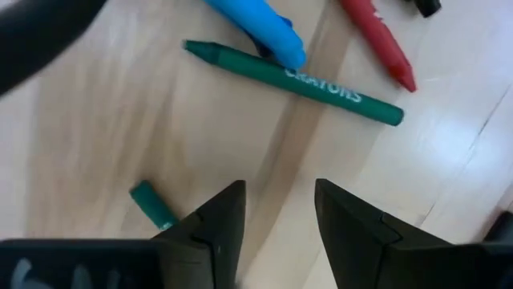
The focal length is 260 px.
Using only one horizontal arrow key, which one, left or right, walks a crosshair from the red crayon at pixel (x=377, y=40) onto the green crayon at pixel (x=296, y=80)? Left
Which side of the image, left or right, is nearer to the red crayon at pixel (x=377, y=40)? Right
